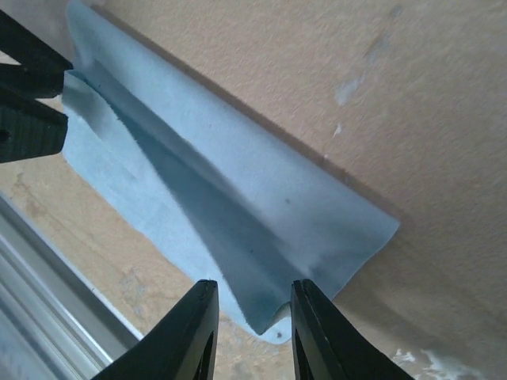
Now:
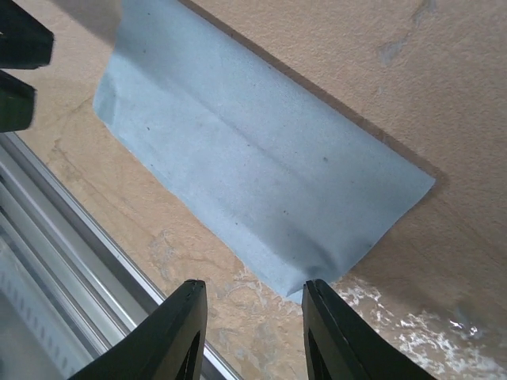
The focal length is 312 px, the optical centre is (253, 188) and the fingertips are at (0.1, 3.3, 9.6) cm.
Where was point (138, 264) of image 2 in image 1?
[111, 301]
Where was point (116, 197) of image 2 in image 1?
[83, 233]
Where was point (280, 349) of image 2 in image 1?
out of view
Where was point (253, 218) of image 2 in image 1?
[221, 257]
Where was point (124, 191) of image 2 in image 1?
[91, 227]
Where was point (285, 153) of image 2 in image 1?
[247, 193]
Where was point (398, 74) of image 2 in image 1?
[355, 114]
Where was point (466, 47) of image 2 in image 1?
[422, 87]
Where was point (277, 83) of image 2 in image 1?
[234, 123]
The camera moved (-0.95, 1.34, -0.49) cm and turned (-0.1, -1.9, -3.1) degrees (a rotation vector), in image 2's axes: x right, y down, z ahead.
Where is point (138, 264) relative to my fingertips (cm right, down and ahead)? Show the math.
Same point in image 1: (111, 301)
Lens distortion: small
Without the rotation = (111, 301) rotated by (0.1, 1.9, 3.1) degrees = (118, 291)
Disparity in y = 291 - 264 = 27 px
Pixels from centre = 291 - 188 = 103 px
Depth = (focal length * move down - pixels from centre * move ahead) / disparity = (312 * 1.34 - 103 * (-0.49)) / 27 = (418.08 - (-50.47)) / 27 = 468.55 / 27 = 17.4 cm
Right of the camera: about -6.5 cm
Down from the camera: about 4.3 cm
Offset = (right, down, depth) - fingertips = (-6.5, 4.3, 17.4) - (0.1, 3.3, 9.6) = (-6.6, 1.0, 7.8) cm
Would closing now pinch that exact spot? no
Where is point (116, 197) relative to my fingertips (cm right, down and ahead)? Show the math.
Same point in image 1: (83, 233)
Lens distortion: small
Without the rotation = (83, 233) rotated by (0.1, 1.9, 3.1) degrees = (94, 223)
Disparity in y = 223 - 197 = 26 px
Pixels from centre = 223 - 188 = 35 px
Depth = (focal length * move down - pixels from centre * move ahead) / disparity = (312 * 1.34 - 35 * (-0.49)) / 26 = (418.08 - (-17.15)) / 26 = 435.23 / 26 = 16.7 cm
Right of the camera = (x - centre x) * depth / focal length = (116 - 253) * 16.7 / 312 = -7.3 cm
Down from the camera = (y - centre y) * depth / focal length = (197 - 188) * 16.7 / 312 = 0.5 cm
Offset = (right, down, depth) - fingertips = (-7.3, 0.5, 16.7) - (0.1, 3.3, 9.6) = (-7.4, -2.8, 7.1) cm
Would closing now pinch that exact spot? no
